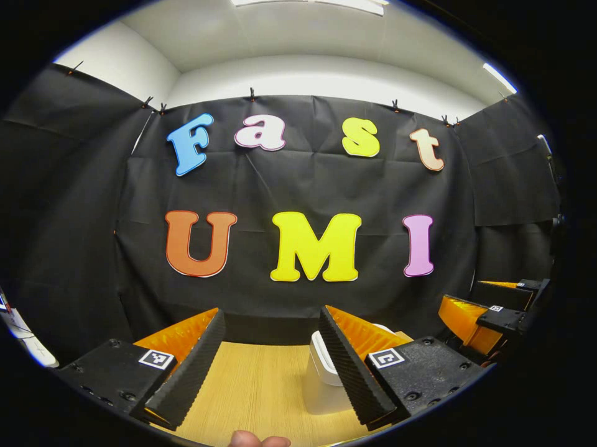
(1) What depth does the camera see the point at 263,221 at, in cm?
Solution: about 74.9 centimeters
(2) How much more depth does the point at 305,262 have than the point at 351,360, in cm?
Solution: about 65.6 centimeters
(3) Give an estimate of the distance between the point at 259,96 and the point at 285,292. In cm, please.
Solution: about 112.1 centimeters
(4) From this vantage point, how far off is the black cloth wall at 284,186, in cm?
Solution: about 78.2 centimeters
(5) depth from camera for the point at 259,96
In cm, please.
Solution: about 86.1 centimeters
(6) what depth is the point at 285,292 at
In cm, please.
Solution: about 70.6 centimeters
